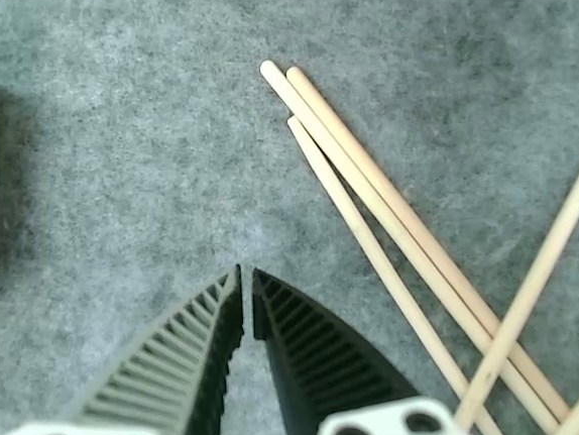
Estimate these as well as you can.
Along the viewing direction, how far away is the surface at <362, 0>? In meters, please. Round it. Roughly 0.16 meters.
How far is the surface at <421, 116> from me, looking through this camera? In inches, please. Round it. It's 6 inches away.
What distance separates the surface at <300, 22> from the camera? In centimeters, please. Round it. Its depth is about 16 centimeters.
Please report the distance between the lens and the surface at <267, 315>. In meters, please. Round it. Estimated at 0.11 meters.
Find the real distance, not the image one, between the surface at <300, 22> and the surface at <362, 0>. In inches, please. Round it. Straight line: 1 inch.
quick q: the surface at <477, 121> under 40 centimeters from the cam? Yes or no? yes
